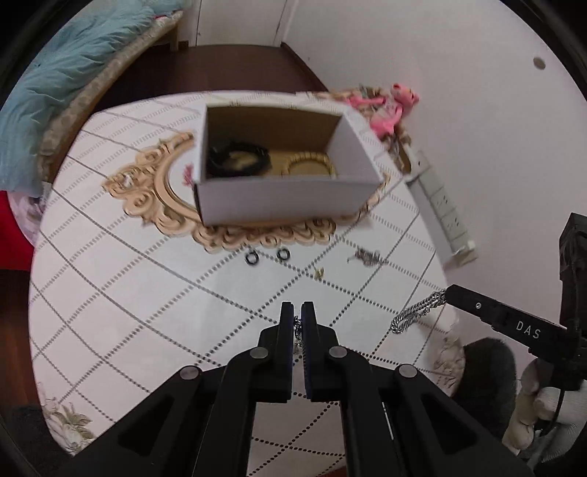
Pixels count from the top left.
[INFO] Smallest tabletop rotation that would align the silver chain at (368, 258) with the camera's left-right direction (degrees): 7
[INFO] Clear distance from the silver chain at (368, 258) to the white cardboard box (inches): 1.6
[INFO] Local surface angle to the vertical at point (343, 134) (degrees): 2
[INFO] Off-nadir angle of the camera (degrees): 31
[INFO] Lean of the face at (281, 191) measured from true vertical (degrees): 0
